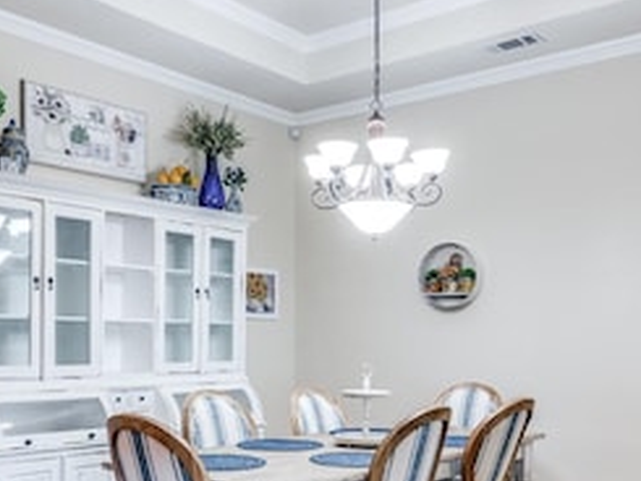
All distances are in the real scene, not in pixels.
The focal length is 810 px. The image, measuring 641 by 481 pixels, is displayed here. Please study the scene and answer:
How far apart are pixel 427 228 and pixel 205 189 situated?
58.2 inches

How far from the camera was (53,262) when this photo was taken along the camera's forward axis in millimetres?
4060

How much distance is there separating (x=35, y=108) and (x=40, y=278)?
3.30 feet

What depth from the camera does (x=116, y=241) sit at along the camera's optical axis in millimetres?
4554

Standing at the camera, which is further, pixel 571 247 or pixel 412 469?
pixel 571 247

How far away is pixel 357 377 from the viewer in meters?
5.67

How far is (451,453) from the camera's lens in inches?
132

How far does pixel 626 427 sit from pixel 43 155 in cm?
356

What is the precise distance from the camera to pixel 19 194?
397 cm

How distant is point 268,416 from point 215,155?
1.91m

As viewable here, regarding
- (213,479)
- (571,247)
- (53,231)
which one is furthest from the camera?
(571,247)

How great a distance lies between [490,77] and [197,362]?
252 cm

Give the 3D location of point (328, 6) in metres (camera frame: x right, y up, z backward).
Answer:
(0.04, 1.34, -4.96)

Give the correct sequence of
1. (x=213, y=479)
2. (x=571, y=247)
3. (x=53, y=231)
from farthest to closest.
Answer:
(x=571, y=247), (x=53, y=231), (x=213, y=479)

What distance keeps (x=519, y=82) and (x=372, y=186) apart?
1.87 meters

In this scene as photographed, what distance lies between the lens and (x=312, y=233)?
5997 mm

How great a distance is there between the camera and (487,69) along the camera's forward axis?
5.17 metres

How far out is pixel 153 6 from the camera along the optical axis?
4.49m

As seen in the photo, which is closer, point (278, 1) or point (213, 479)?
point (213, 479)

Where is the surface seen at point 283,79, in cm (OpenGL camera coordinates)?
(-24, 100, -539)

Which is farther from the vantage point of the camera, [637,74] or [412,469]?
[637,74]

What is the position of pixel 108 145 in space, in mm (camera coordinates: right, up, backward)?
(-1232, 534, -4807)

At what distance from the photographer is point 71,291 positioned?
13.7 feet
